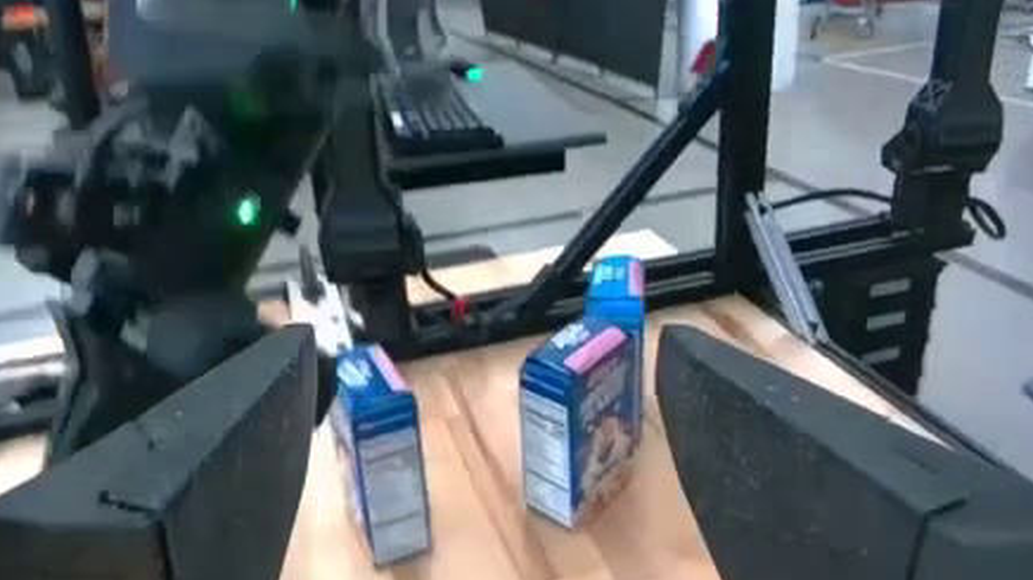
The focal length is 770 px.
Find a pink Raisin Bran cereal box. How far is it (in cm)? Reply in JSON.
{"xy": [579, 401], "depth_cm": 46.8}
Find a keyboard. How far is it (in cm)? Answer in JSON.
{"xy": [437, 124], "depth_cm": 112.1}
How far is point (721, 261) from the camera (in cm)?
75.9
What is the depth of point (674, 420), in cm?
9.9
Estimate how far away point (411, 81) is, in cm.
140.5
